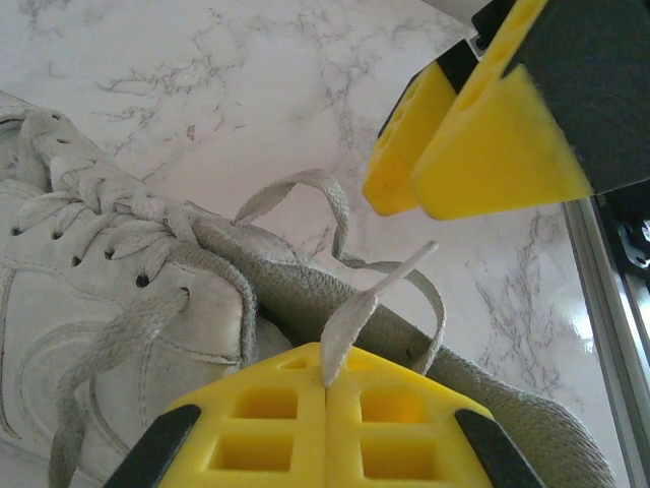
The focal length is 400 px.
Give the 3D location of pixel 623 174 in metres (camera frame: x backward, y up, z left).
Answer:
(-0.087, 0.015, -0.066)

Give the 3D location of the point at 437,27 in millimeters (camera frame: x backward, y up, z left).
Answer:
(-503, 273, -145)

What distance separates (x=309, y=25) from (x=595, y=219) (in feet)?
1.083

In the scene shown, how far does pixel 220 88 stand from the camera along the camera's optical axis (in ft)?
0.938

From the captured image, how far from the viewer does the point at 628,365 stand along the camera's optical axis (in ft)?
0.913

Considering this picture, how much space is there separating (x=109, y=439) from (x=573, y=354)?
27.9 centimetres

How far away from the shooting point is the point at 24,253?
0.112 m

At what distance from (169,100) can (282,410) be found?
0.803ft

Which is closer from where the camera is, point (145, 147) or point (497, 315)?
point (145, 147)

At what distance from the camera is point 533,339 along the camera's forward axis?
0.259m

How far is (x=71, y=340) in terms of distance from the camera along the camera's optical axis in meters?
0.102

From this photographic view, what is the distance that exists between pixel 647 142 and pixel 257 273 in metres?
0.089

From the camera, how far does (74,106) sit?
0.757ft

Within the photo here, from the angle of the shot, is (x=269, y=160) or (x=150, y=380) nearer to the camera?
(x=150, y=380)

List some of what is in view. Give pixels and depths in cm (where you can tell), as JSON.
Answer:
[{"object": "sneaker", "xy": [122, 295], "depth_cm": 9.5}, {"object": "lace", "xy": [350, 315]}]

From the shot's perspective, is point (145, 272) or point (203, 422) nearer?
point (203, 422)

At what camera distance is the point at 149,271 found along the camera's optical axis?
0.306ft

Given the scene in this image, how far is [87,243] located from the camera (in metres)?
0.104
